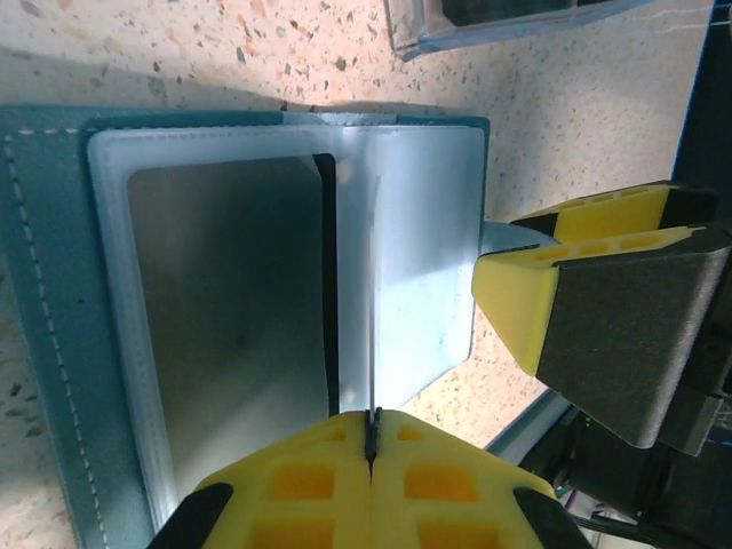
Which is farther from the spot the photo was taken from, the point at (435, 87) or the point at (350, 308)? -> the point at (435, 87)
Say the depth of the point at (365, 200). -> ~12.4 centimetres
how far past the point at (709, 403) is the point at (559, 71), depth-wise -> ~10.7 centimetres
Which is closer to where the photo was taken from, the point at (122, 92) or the point at (580, 193)? -> the point at (122, 92)
Length of the straight line joining the point at (559, 71) and the point at (580, 193)? -> ~9.3 centimetres
